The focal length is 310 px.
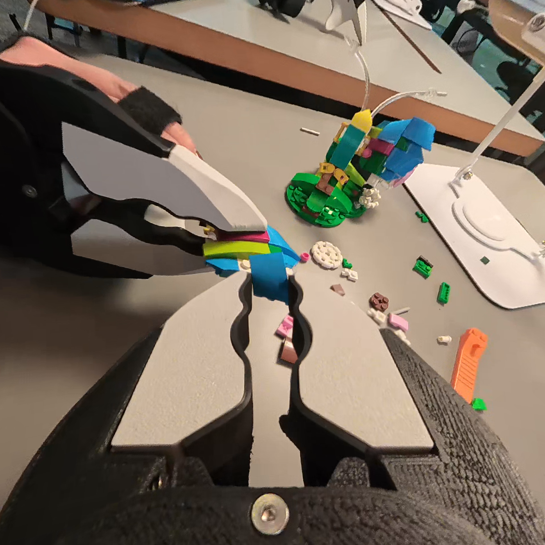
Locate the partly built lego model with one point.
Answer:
(356, 172)

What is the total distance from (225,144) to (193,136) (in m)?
0.031

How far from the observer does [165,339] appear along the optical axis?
0.090 metres

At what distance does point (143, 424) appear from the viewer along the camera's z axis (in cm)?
6.5

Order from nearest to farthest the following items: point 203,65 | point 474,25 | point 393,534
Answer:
point 393,534 < point 203,65 < point 474,25

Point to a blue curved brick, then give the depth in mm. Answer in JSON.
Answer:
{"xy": [269, 279], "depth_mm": 144}

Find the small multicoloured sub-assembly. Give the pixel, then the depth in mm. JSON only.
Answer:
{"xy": [242, 247], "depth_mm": 156}

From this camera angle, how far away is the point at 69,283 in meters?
0.189

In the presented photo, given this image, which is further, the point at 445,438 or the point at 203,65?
the point at 203,65

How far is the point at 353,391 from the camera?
0.073 m

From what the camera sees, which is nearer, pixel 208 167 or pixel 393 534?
pixel 393 534

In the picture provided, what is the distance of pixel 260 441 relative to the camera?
6.63 inches

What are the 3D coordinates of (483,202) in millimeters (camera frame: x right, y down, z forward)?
(278, -89, 421)

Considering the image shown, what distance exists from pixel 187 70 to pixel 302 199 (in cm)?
25.0

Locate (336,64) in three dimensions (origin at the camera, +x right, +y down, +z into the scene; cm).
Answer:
(8.3, -26.6, 42.8)

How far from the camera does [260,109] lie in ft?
1.294

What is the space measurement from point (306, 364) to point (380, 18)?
85.5 centimetres

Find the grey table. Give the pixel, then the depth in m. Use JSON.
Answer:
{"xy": [19, 346], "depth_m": 0.161}

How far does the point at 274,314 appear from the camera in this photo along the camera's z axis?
0.732 feet

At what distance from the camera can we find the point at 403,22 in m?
0.758

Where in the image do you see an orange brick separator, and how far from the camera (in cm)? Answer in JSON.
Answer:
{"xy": [468, 365], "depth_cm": 24.4}

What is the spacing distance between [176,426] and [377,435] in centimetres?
4.3
